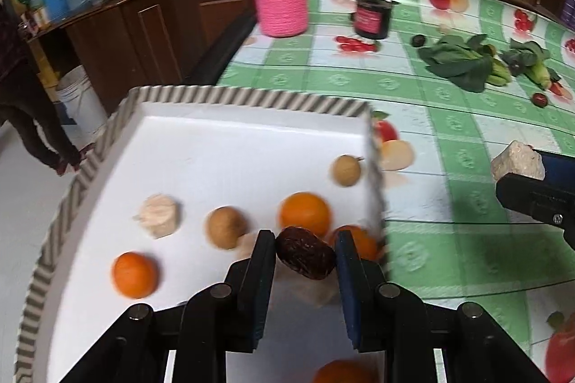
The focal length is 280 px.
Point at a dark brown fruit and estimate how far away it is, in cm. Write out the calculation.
Location: (306, 253)
Endpoints: (279, 234), (330, 272)
Span in pixels = sqrt((330 - 279)^2 + (272 - 234)^2) = 64 px
Physical span ≈ 2.8 cm
Depth = focal length * physical span / span in pixels = 280 * 2.8 / 64 = 12.2 cm
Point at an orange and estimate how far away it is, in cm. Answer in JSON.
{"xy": [133, 270], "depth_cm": 13.6}
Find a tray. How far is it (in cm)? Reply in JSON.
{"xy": [210, 148], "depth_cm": 22.7}
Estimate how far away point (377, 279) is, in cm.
8.9
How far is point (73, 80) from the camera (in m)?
1.200
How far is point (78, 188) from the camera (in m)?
0.159
